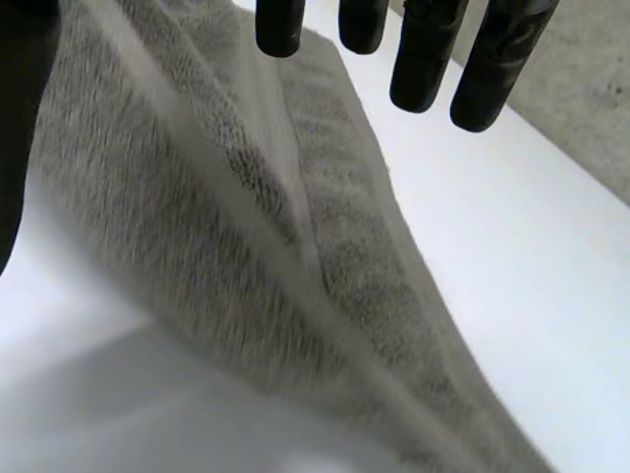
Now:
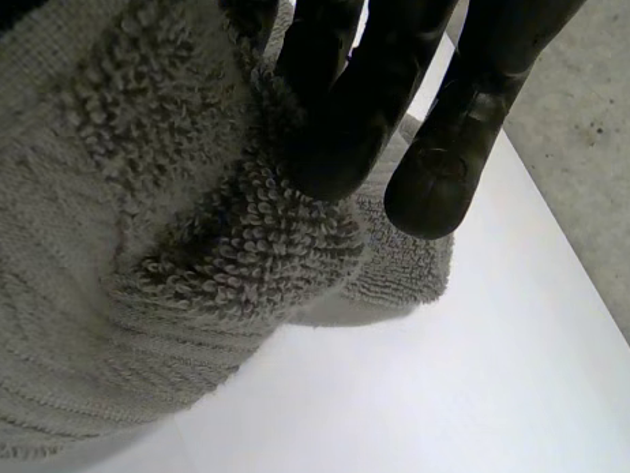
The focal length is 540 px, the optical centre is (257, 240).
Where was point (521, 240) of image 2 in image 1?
[572, 215]
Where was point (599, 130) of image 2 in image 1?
[618, 89]
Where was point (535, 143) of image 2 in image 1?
[559, 121]
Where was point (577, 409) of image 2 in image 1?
out of view
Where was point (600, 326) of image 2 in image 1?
out of view
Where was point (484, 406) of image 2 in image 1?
[572, 379]
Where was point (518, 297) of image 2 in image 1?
[583, 269]
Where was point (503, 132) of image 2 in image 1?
[524, 121]
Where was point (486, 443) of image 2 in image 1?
[583, 415]
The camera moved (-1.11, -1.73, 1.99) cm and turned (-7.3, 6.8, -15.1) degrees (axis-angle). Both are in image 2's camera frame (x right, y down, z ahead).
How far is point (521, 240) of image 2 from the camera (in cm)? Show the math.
In image 1: (572, 215)
Lens distortion: small
Without the rotation = (572, 215) rotated by (7.3, -6.8, 15.1) degrees = (498, 220)
Shift in x = 498 - 521 = -23 px
Pixels from centre = 498 - 257 = 241 px
Depth = (focal length * move right - pixels from centre * move ahead) / shift = (540 * (-1.11) - 241 * 1.99) / (-23) = (-599.4 - 479.59) / (-23) = -1078.99 / (-23) = 46.9 cm
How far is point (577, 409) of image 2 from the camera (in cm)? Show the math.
In image 1: out of view, so can't triangulate
Estimated depth: about 38.2 cm
